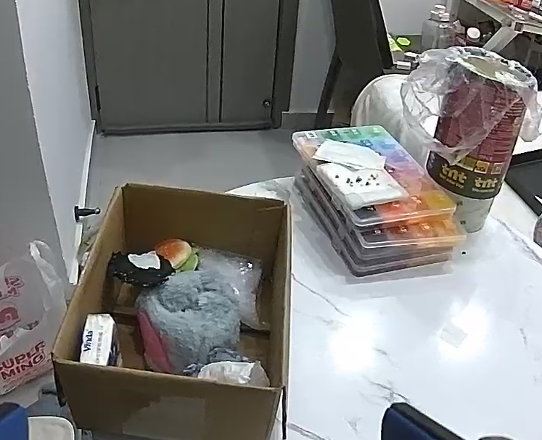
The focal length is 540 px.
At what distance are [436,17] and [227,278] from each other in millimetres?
1563

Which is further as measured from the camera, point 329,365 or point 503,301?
point 503,301

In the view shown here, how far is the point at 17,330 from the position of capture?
1050 mm

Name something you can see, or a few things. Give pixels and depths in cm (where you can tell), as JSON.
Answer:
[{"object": "open cardboard box", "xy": [170, 408], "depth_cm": 34.4}, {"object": "burger-shaped toy", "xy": [177, 254], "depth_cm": 48.0}, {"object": "clear bag", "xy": [246, 285]}, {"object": "bag-lined red tube", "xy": [482, 130], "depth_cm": 53.3}, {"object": "blue-grey fluffy plush", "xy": [191, 314], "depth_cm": 40.8}, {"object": "tissue pack", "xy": [101, 341], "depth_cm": 35.8}]

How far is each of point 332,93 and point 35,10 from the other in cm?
131.5

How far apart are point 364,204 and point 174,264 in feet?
0.679

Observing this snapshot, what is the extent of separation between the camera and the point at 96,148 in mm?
2013

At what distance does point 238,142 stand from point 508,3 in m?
1.191

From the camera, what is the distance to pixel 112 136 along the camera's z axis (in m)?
2.099

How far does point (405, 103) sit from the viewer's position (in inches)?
23.79

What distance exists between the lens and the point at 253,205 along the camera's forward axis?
19.16 inches

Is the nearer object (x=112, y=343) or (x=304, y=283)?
(x=112, y=343)

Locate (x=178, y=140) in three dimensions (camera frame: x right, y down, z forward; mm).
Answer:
(-361, -321, 2117)

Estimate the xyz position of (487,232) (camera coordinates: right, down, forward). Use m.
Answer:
(0.278, 0.010, 0.652)

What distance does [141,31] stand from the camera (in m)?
1.895

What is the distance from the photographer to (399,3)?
6.521ft

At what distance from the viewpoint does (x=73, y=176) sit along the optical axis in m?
1.546

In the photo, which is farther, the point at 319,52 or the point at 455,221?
the point at 319,52
